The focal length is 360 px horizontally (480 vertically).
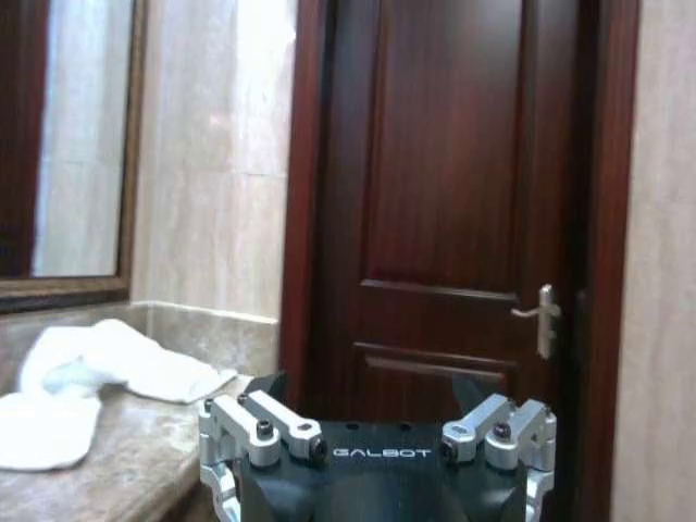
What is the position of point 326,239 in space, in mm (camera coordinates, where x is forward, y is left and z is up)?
(1038, 77, 56)

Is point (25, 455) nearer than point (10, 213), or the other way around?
point (25, 455)

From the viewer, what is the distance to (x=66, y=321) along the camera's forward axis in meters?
0.743

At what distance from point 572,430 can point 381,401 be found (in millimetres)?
486

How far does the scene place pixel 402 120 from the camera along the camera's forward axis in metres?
1.017

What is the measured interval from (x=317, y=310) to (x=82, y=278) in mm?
553

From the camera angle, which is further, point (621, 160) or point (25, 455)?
point (621, 160)

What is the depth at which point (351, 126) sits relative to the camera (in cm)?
103.5

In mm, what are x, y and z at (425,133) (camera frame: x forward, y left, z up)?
(1008, -206, 282)

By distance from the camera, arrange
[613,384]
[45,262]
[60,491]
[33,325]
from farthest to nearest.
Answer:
1. [45,262]
2. [613,384]
3. [33,325]
4. [60,491]

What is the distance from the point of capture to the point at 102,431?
0.622 m

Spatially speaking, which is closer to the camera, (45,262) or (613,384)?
(613,384)

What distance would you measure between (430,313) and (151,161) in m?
0.853

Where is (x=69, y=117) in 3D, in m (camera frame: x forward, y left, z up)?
(1.032, 0.833, 0.324)

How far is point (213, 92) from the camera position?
0.994 m

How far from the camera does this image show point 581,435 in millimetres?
846

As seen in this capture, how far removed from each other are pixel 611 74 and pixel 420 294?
610 millimetres

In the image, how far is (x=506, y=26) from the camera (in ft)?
3.222

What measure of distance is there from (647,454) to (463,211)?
612 mm

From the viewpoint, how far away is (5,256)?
1.055 meters

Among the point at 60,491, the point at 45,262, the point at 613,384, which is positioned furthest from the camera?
the point at 45,262

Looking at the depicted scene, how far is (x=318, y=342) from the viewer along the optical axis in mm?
1030

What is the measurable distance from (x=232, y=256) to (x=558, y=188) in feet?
2.954
